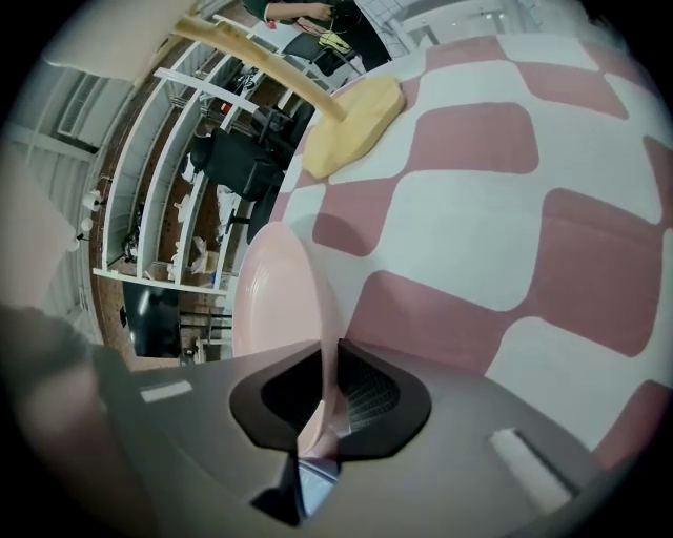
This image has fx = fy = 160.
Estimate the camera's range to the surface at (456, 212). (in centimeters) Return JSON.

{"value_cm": 7.3}

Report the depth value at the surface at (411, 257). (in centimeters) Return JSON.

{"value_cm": 8.9}

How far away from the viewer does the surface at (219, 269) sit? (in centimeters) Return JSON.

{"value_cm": 147.9}

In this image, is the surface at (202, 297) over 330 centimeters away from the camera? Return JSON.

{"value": false}

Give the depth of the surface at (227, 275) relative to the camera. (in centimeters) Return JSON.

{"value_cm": 203.1}

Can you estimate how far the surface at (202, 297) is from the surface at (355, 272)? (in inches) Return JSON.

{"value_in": 109.1}

